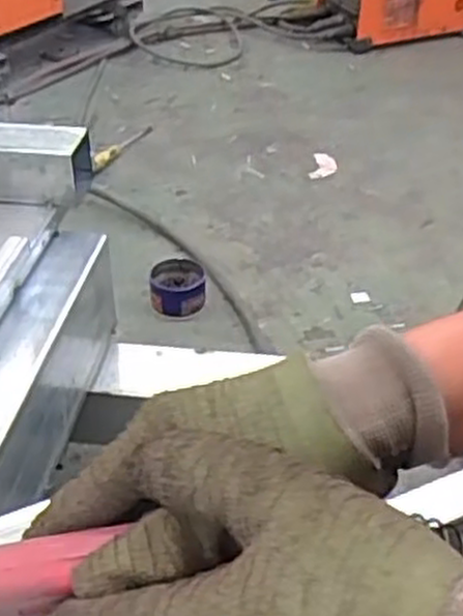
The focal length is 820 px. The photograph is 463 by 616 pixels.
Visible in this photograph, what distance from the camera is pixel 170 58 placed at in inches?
69.43

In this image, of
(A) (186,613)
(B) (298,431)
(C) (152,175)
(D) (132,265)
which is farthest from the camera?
(C) (152,175)

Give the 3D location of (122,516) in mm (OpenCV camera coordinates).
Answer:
(-45, 85, 335)

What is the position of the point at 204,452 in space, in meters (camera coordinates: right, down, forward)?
(-0.009, 0.049, 0.278)

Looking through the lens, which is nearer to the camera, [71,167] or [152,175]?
[71,167]

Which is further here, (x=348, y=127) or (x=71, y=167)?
(x=348, y=127)

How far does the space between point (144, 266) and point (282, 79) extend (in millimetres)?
700

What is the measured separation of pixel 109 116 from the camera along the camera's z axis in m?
1.528

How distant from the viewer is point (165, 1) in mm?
1970

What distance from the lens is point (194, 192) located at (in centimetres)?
136.5

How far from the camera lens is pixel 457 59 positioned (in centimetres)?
181.3

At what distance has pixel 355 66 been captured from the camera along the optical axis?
1.760 m

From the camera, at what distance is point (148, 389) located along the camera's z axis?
80.4cm

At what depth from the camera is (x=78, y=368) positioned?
784 mm

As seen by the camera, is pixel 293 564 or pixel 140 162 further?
pixel 140 162

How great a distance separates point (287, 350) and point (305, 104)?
0.722m

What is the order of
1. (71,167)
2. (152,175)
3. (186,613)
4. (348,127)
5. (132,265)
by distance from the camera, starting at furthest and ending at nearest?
(348,127), (152,175), (132,265), (71,167), (186,613)

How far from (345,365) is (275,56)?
1588 millimetres

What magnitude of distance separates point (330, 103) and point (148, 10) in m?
0.565

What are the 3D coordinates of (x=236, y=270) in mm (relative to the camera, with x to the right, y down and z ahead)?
(7, -55, 1198)

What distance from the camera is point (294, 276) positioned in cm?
119.8

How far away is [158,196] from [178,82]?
1.390 feet

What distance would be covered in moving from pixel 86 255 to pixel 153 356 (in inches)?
5.00
